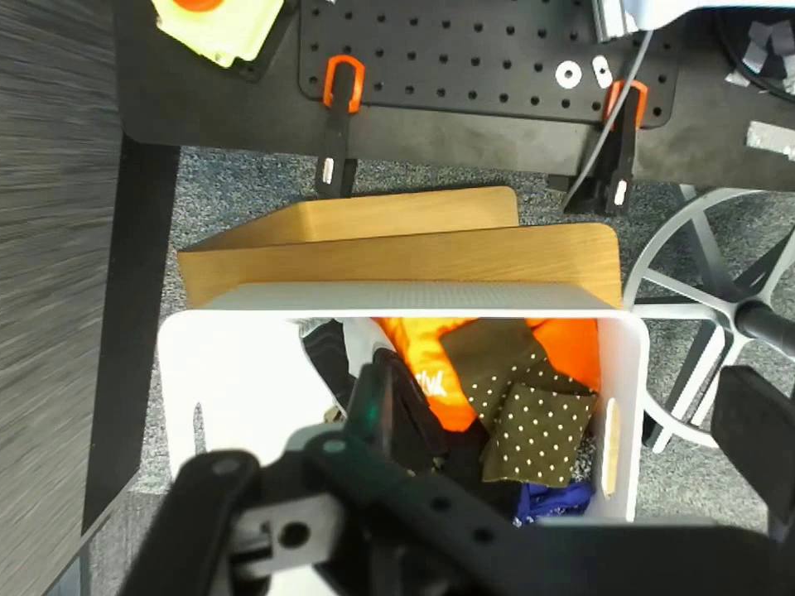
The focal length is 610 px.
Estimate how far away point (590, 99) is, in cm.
50.6
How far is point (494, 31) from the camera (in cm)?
49.5
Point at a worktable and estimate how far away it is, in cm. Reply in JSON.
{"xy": [222, 116], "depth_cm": 50.9}
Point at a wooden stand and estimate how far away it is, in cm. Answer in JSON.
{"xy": [406, 255], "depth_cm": 62.1}
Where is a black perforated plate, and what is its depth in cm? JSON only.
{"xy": [459, 77], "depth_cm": 50.2}
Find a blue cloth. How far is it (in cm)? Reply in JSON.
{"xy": [559, 501], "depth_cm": 60.7}
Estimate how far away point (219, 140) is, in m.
0.514
